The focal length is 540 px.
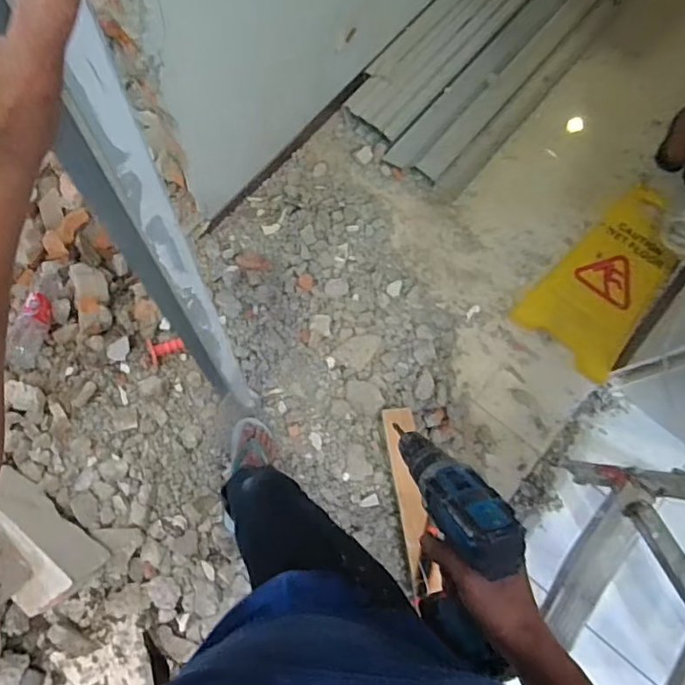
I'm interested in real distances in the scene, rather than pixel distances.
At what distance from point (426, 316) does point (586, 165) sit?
783 millimetres

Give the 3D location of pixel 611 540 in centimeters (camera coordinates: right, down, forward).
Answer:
(58.1, 44.6, 131.3)

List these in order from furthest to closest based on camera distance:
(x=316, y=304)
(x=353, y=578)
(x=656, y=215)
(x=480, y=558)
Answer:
(x=656, y=215)
(x=316, y=304)
(x=353, y=578)
(x=480, y=558)

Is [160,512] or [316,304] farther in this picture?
[316,304]

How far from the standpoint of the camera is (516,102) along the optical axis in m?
1.901

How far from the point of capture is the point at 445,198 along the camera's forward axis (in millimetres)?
1774

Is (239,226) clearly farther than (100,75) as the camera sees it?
Yes

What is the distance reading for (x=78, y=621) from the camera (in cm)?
122.1

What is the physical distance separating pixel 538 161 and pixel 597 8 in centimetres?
75.6

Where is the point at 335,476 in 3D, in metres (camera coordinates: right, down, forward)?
(-0.029, 0.351, 1.414)

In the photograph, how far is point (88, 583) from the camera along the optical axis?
47.92 inches

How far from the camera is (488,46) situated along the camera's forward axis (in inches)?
73.67

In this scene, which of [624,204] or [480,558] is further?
[624,204]

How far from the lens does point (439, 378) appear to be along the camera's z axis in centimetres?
155.9

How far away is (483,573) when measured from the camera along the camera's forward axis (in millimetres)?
498

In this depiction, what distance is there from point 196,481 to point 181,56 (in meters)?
1.039

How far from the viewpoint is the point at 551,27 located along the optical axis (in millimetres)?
2009

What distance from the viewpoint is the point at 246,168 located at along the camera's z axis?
1504mm

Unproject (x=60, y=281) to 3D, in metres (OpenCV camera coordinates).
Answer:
(-0.769, -0.163, 1.370)

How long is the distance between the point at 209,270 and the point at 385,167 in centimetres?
64.0

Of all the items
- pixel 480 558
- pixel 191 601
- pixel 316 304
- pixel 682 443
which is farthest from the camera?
pixel 682 443

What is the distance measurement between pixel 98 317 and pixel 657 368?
1.453 m

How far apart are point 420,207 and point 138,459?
1.117 meters
